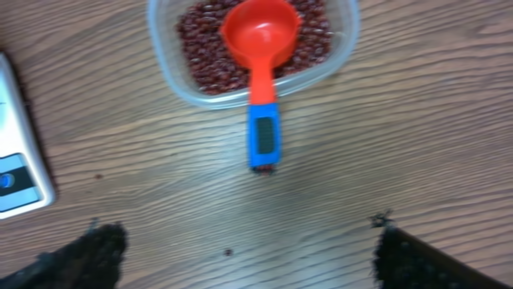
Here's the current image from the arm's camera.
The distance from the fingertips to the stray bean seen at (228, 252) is 20.9 centimeters.
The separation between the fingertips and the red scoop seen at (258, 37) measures 20.0 centimeters.
